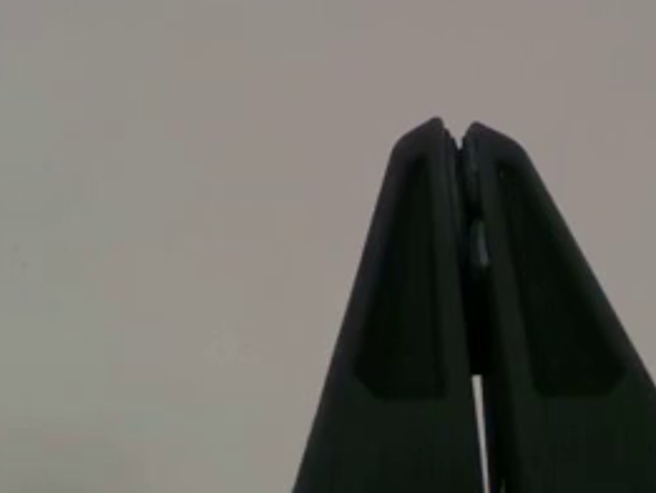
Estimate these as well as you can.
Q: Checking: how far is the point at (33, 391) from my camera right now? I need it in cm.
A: 36.0 cm
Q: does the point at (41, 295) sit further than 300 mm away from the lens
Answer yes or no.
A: yes
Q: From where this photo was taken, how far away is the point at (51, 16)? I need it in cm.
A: 53.9 cm
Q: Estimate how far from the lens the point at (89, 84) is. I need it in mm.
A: 490 mm
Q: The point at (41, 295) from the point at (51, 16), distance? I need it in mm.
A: 231 mm
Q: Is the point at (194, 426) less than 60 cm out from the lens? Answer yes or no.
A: yes
